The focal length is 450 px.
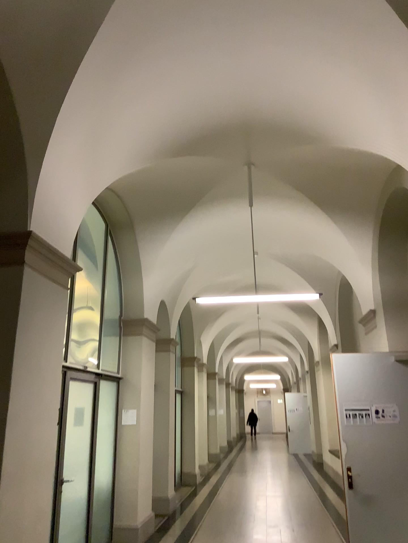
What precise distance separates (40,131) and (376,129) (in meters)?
2.94

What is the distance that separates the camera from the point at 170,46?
12.3 ft

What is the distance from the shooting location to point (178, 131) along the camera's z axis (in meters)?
4.82

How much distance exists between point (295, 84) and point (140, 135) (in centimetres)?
157

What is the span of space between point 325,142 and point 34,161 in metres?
3.00

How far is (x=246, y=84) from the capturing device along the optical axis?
14.2 feet

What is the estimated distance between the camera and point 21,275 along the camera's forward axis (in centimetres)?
339

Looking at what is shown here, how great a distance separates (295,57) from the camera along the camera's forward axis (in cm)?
390

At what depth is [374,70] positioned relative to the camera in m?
3.63

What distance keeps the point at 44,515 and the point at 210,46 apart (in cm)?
401

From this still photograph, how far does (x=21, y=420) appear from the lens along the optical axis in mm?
3346

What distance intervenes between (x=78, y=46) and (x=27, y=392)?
8.71ft

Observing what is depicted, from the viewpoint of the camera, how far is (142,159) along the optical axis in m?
4.97

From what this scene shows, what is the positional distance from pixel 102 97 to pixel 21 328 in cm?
201

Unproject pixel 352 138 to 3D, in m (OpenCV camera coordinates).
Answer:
(1.49, -1.28, 4.51)

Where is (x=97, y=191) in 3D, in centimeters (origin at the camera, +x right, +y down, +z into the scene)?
(-109, -77, 468)

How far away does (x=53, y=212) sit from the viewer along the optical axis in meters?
3.87

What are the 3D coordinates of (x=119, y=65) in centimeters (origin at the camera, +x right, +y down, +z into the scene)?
(-69, -163, 369)
